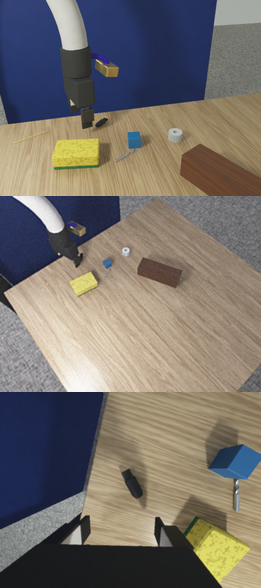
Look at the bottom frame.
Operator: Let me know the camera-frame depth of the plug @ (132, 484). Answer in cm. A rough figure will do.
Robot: 13 centimeters
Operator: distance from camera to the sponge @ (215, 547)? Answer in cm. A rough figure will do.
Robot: 12 centimeters
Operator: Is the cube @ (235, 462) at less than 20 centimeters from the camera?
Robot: Yep
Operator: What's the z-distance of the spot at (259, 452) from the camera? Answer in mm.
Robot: 126 millimeters
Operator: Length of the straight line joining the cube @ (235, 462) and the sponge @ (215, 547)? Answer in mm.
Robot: 101 millimeters
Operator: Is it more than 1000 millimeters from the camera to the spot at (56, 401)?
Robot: Nope
